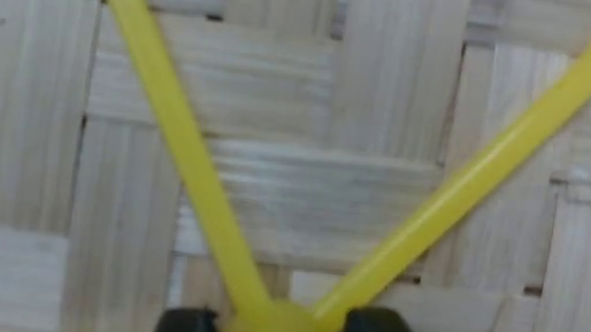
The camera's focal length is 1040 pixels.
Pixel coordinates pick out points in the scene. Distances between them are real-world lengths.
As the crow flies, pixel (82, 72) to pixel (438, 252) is 4.8 centimeters.
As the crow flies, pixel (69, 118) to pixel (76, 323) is 2.4 centimeters.
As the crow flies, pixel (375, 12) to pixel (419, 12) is 0.5 centimeters.
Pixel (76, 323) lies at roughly 12.3 centimeters from the camera.
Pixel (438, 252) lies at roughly 12.8 centimeters from the camera.
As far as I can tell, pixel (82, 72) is 12.2 centimeters from the camera.
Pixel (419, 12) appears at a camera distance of 12.7 centimeters.
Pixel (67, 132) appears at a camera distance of 12.1 centimeters.
